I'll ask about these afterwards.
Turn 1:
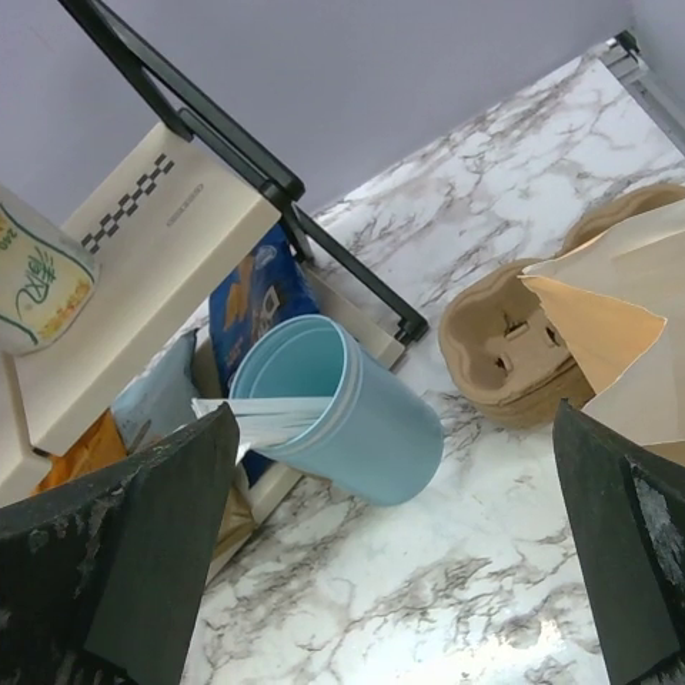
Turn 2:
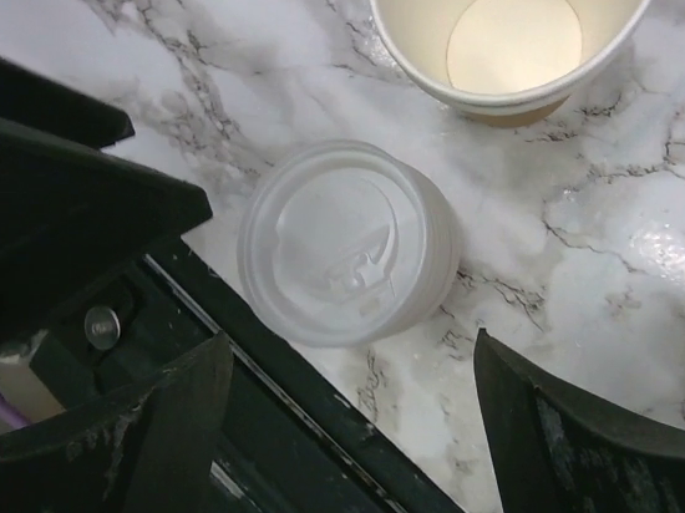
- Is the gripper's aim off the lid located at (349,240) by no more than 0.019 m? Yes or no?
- no
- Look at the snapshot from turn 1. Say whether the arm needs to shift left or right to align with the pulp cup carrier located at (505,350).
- right
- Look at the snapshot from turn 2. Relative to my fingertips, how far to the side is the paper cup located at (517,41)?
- 0.079 m to the right
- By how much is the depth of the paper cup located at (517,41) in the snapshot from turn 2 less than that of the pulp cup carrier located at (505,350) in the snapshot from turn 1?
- 0.207 m
